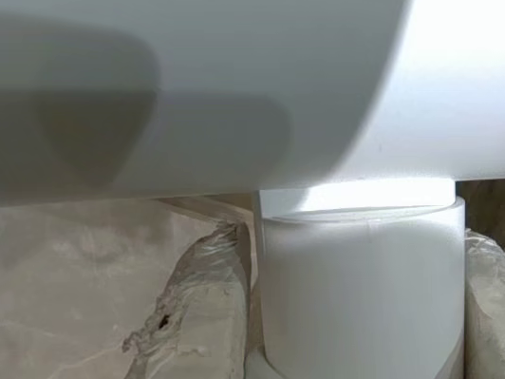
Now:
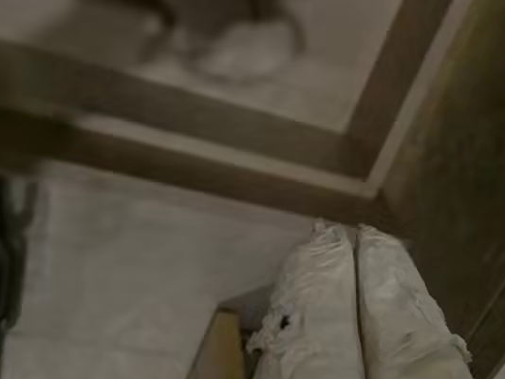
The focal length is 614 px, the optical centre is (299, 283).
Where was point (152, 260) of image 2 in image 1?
[76, 320]
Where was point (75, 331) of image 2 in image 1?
out of view
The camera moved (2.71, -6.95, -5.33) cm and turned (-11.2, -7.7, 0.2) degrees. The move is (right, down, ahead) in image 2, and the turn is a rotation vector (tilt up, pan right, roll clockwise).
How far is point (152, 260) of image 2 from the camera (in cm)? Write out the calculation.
Match in image 1: (76, 320)
Lens distortion: small
With the camera's turn undone = (76, 320) rotated by (11.2, 7.7, -0.2) degrees = (164, 201)
Parallax in y = 201 - 260 = -59 px
Pixels from centre = 201 - 283 = -82 px
Depth = (focal length * move down - pixels from centre * move ahead) / parallax = (614 * (-6.95) - (-82) * (-5.33)) / (-59) = (-4267.3 - 437.06) / (-59) = -4704.36 / (-59) = 79.7 cm
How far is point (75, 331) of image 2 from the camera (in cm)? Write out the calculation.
Match in image 1: out of view, so can't triangulate
Estimated depth ≈ 84.9 cm
